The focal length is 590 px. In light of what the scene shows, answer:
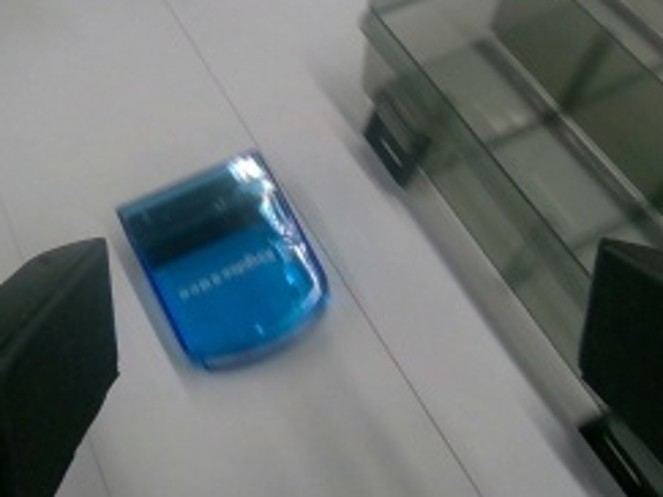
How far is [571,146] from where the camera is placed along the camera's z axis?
0.224 meters

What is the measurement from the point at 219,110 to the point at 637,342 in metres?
0.176

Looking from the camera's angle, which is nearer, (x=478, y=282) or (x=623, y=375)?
(x=623, y=375)

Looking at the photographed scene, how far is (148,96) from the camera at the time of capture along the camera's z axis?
8.98 inches

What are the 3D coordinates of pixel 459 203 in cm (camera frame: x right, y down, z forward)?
(4.2, -1.5, 20.0)

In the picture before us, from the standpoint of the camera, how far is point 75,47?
238mm

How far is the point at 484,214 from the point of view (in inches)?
7.45

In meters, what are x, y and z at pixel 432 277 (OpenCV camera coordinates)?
(0.033, 0.010, 0.199)

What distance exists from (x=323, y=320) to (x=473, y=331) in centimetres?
4.8

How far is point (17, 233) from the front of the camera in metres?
0.198

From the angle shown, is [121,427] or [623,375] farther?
[121,427]

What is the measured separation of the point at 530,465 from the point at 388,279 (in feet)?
0.226

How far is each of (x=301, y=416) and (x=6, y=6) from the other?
0.215 meters

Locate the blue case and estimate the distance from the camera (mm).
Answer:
[225, 258], 176 mm

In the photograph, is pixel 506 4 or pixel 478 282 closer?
pixel 478 282

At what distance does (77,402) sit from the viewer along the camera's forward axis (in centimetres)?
8.1

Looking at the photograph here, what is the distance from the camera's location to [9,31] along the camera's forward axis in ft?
0.787

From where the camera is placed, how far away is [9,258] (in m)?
0.194
